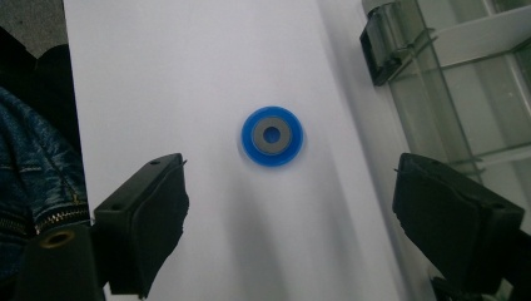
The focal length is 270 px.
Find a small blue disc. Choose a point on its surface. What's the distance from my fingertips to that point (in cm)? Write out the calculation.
Where the fingertips would meet: at (286, 166), depth ≈ 11.2 cm
Small blue disc: at (272, 131), depth ≈ 13.0 cm
Ahead = object depth - fingertip depth = 13.0 - 11.2 = 1.8 cm
Right of the fingertips ≈ -0.5 cm
Down from the fingertips ≈ -1.6 cm
Distance = √(ahead² + right² + down²) = √(1.8² + (-0.5)² + (-1.6)²) = 2.5 cm
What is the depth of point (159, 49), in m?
0.146
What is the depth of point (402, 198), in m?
0.089
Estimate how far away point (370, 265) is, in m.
0.126
